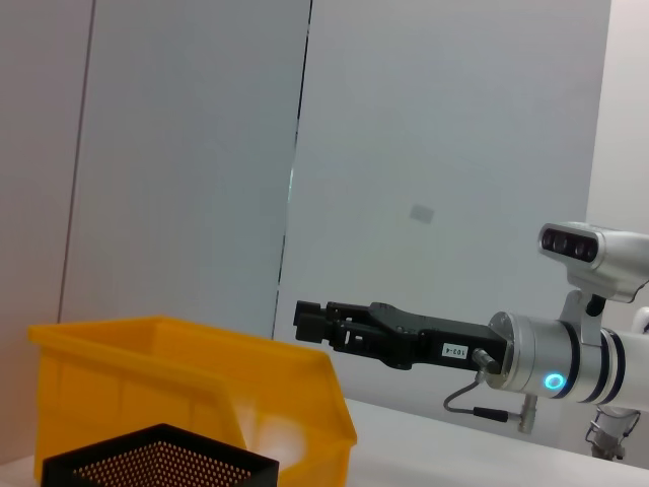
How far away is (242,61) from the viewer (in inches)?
29.82

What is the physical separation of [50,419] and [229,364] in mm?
144

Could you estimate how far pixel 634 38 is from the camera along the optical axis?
2083 mm

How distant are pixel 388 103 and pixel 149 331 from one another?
0.480m

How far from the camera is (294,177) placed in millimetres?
911

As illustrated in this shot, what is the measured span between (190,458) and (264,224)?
0.562 meters

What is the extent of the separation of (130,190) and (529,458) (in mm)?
515

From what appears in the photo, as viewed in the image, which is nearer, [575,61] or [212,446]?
[212,446]

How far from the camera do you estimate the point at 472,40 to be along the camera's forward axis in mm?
832

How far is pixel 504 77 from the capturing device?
817mm

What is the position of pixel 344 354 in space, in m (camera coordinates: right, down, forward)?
(0.038, 0.155, 0.878)

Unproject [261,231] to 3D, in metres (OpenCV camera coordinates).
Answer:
(-0.078, -0.020, 0.849)

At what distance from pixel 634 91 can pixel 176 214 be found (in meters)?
1.956

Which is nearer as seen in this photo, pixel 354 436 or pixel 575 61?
pixel 354 436

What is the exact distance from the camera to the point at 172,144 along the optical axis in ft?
2.143

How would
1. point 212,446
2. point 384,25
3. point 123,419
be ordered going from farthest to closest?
point 384,25 > point 123,419 > point 212,446

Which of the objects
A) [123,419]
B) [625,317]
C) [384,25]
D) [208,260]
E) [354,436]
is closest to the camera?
[123,419]

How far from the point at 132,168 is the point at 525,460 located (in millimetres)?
517

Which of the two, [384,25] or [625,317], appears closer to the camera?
[384,25]

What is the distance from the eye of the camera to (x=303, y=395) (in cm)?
50.0

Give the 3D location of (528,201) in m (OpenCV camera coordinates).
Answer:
(0.272, -0.058, 0.802)

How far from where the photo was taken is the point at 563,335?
1.583 ft

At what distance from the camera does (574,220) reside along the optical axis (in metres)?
0.783
